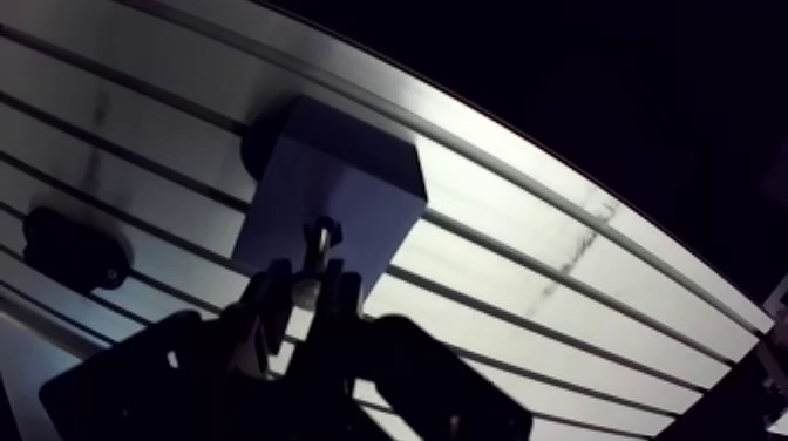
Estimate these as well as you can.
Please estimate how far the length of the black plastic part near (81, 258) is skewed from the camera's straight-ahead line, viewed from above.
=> 58°.
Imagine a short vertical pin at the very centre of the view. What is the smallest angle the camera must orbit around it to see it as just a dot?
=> 31°.
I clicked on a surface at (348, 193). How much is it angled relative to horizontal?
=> 1°.
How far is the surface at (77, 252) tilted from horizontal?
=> 33°.
